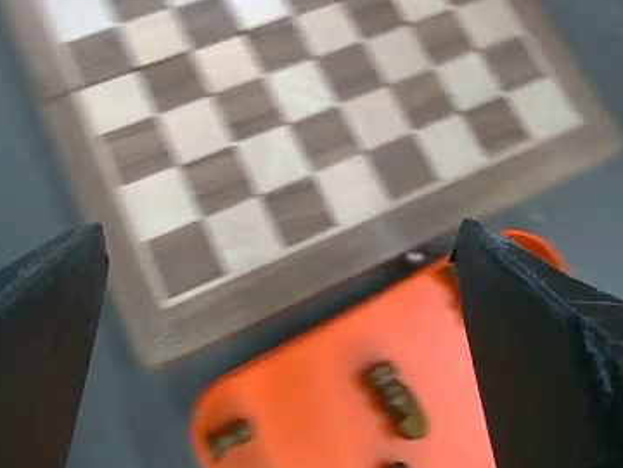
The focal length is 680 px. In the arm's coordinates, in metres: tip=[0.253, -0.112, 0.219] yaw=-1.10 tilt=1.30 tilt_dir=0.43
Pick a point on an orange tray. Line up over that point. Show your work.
Orange tray: pixel (321, 446)
Where the gripper would land: (229, 359)
Error right in the picture ≈ 0.044 m
Error up in the picture ≈ -0.039 m
Picture right, in the arm's axes = (cos(yaw), sin(yaw)) = (cos(-1.10), sin(-1.10)) = (0.454, -0.891)
Picture up, in the arm's axes = (-sin(yaw), cos(yaw)) = (0.891, 0.454)
Move = error right × picture right + error up × picture up = 0.044 × (0.454, -0.891) + (-0.039) × (0.891, 0.454) = (-0.015, -0.057) m
Target = tip + move = (0.253, -0.112) + (-0.015, -0.057) = (0.238, -0.169) m
Distance to move = √((-0.015)² + (-0.057)²) = 0.059 m
Lined up to begin with (within 0.02 m)? 0.059 ≥ 0.02, so no
